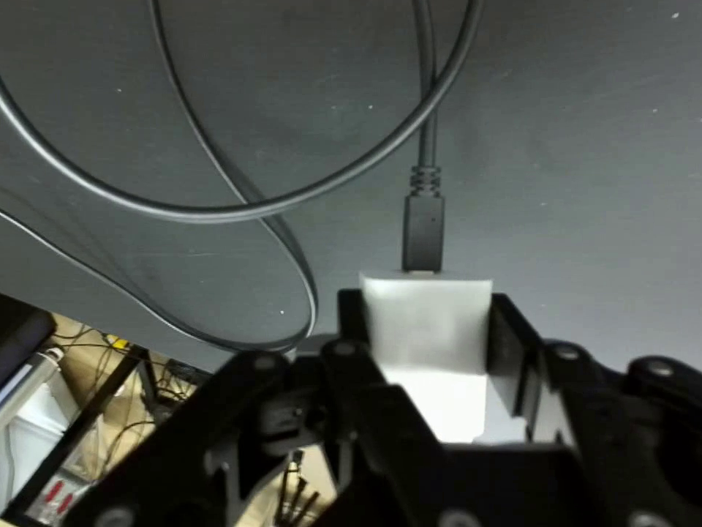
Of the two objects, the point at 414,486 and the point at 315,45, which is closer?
the point at 414,486

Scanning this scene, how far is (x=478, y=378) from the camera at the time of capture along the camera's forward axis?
158mm

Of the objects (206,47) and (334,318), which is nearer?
(206,47)

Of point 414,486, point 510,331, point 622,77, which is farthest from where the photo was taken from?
point 622,77

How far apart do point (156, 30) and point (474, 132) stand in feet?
0.53

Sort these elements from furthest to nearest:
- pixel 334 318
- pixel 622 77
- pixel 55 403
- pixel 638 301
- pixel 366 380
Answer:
pixel 55 403 > pixel 334 318 > pixel 638 301 > pixel 622 77 > pixel 366 380

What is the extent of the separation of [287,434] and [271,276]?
0.25 m

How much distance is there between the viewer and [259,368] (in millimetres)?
114

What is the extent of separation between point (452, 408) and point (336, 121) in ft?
0.53

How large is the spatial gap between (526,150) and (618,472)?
0.19 meters

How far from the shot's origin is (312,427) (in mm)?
119

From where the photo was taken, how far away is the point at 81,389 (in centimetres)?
257.1

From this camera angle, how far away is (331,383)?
11.2 cm

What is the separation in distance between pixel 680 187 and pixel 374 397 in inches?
7.98

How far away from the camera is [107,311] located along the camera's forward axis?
0.47 metres

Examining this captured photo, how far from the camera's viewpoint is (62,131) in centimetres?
33.3

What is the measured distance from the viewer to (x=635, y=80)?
8.41 inches

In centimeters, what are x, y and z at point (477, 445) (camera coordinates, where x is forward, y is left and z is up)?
(9.8, -2.3, -3.3)

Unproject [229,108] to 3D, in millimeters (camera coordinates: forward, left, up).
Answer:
(283, 65, 82)

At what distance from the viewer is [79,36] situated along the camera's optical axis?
281 mm

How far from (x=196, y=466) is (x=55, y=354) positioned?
8.288 ft

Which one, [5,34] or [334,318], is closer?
[5,34]

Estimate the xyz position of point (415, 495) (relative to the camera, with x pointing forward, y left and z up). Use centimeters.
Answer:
(7.4, -0.9, -3.2)
